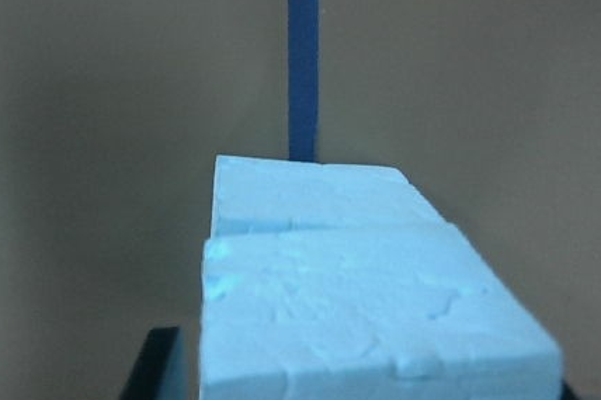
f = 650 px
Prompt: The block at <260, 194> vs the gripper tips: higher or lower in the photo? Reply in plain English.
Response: In the photo, the block at <260, 194> appears higher than the gripper tips.

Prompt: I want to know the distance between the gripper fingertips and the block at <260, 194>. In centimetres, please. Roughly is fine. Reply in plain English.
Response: Right now, the block at <260, 194> is 5 centimetres from the gripper tips.

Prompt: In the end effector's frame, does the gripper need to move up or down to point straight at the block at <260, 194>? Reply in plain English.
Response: In the end effector's frame, the vertical direction toward the block at <260, 194> is up.

